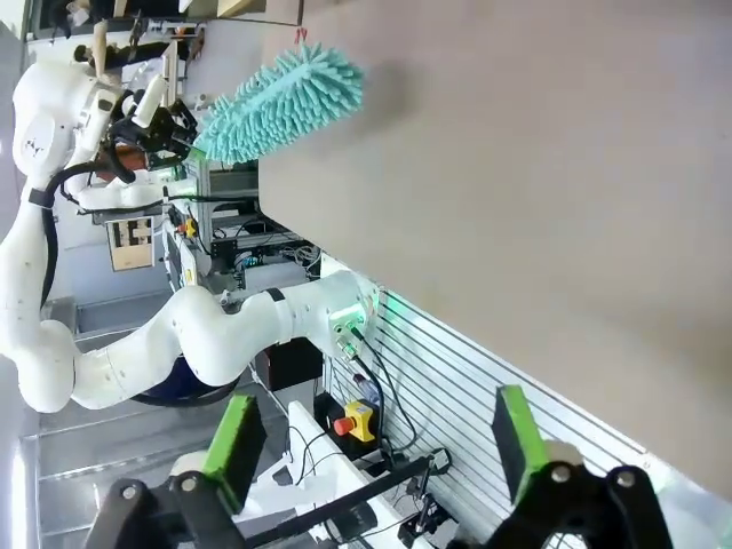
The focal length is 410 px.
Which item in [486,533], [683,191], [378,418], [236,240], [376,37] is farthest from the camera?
[236,240]

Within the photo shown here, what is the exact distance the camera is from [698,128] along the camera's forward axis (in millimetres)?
225

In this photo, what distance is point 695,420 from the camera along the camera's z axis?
0.844 ft

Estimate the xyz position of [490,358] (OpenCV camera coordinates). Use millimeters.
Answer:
(203, 125, 648)

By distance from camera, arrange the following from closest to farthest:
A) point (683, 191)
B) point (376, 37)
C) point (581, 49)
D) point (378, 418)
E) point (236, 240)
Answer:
point (683, 191)
point (581, 49)
point (376, 37)
point (378, 418)
point (236, 240)

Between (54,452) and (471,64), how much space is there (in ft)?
13.360

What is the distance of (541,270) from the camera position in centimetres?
38.0

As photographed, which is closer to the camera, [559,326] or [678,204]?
[678,204]

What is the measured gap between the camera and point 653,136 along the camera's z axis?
0.260 meters

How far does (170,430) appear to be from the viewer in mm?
3292

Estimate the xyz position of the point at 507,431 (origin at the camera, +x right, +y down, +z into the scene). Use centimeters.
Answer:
(4.2, 4.5, 11.3)

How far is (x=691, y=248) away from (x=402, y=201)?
36.1 centimetres

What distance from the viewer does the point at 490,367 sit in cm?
65.1

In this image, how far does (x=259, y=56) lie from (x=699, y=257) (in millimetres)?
3121

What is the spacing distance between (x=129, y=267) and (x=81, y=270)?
2769 millimetres

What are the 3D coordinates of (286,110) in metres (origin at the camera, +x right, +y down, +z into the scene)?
(-0.098, -0.210, 0.469)

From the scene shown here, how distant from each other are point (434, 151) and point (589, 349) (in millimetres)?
282

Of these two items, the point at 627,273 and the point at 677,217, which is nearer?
the point at 677,217

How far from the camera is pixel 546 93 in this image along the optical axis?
1.093 feet

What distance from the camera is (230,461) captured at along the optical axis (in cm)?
10.3

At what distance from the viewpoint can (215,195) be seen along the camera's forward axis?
6.562ft

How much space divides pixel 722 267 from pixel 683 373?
0.096m

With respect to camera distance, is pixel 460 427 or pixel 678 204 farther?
pixel 460 427
